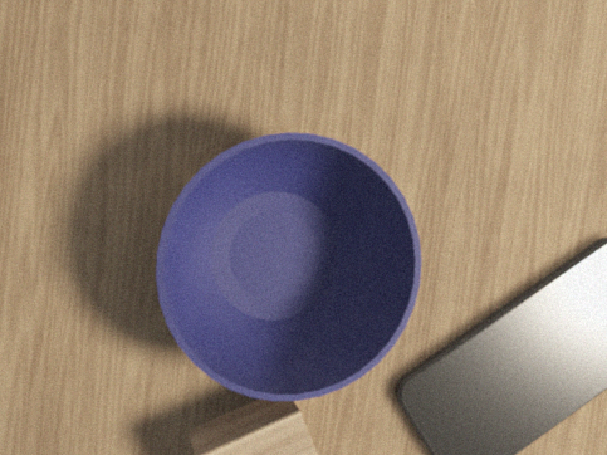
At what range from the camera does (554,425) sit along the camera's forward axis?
389 mm

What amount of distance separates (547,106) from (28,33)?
10.46 inches

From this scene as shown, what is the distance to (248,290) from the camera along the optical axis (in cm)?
34.6

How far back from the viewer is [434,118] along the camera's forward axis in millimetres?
365

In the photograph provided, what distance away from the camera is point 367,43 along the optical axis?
0.353 meters

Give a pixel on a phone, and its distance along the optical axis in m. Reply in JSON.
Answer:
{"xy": [533, 362], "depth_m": 0.382}

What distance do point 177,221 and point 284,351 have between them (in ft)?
0.279

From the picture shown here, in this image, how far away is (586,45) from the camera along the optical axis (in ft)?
1.248

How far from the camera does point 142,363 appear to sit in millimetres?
342

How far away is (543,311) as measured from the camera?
1.249 ft

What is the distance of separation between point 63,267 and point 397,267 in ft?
0.523

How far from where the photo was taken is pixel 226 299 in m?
0.343

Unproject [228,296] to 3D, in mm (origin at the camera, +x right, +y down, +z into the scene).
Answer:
(-37, 34, 343)

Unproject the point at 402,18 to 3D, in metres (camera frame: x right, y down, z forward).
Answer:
(0.050, -0.106, 0.356)

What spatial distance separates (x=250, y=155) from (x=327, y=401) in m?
0.138

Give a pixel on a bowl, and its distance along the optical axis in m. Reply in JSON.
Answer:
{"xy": [288, 267], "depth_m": 0.350}
